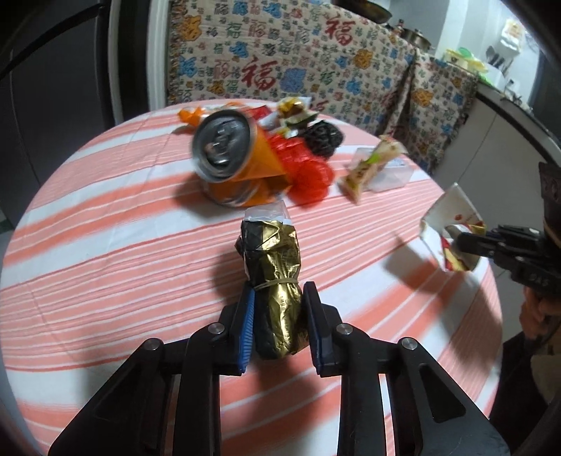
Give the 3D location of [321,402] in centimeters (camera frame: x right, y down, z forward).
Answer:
(2.7, 10.2, 10.5)

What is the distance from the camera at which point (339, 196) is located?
23.8 centimetres

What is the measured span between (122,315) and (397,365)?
0.521 ft

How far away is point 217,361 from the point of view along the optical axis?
0.07m

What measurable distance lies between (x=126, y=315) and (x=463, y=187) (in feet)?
3.39

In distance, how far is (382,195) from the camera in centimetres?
25.9

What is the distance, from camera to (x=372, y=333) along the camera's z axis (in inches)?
5.53

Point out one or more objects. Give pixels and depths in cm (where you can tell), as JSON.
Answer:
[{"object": "snack wrapper", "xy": [368, 168], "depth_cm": 21.6}, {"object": "crumpled gold-and-black foil wrapper", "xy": [281, 260], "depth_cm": 11.2}, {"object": "black net ball", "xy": [322, 136]}, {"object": "orange drink can", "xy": [224, 147], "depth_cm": 14.6}, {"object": "red plastic bag", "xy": [308, 172], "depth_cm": 20.0}]

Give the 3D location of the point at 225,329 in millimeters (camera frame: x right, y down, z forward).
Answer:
(-21, 36, 80)

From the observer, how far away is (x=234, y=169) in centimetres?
14.4

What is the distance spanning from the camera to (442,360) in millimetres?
128

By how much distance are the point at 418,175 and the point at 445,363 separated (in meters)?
0.33

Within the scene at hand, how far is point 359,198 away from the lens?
0.24m

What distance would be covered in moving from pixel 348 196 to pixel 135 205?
0.744 ft

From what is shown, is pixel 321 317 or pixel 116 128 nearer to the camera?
pixel 321 317

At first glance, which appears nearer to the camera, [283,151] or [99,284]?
[99,284]

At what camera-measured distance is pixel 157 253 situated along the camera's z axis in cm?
15.1
